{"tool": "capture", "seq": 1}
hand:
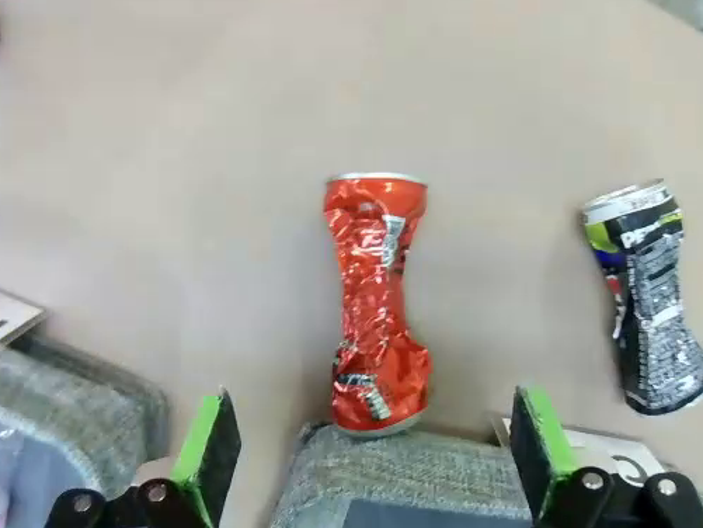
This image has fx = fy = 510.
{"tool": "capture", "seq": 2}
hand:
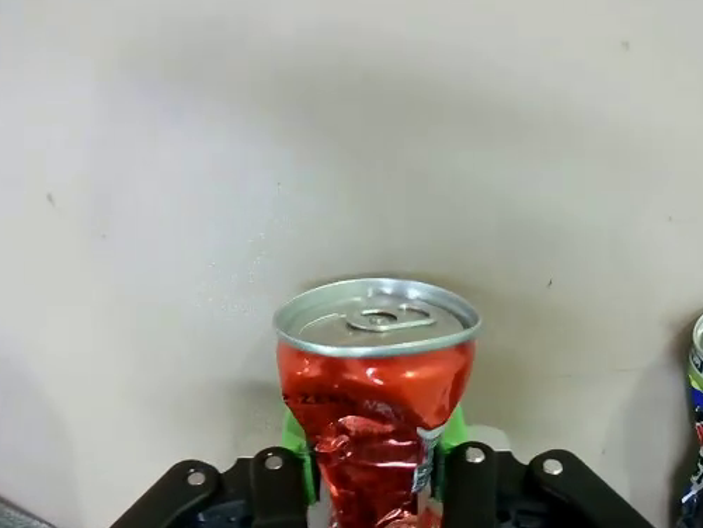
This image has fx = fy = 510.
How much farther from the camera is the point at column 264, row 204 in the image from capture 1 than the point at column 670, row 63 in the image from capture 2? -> 133mm.
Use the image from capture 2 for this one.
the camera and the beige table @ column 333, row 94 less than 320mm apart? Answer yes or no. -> Yes.
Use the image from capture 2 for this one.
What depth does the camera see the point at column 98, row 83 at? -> 141mm.
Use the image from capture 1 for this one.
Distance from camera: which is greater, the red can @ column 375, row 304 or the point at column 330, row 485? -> The red can @ column 375, row 304.
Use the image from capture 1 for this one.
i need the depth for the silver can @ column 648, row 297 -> 244mm.
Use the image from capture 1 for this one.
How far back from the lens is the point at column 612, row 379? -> 288mm.
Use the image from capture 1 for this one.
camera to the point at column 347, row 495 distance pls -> 187mm.
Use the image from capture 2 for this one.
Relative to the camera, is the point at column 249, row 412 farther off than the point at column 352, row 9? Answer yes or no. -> Yes.
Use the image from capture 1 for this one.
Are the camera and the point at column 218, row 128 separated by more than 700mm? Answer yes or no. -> No.
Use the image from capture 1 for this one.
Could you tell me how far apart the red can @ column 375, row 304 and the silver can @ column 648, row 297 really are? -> 151mm.
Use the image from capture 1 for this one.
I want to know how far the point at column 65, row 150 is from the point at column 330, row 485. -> 244mm.
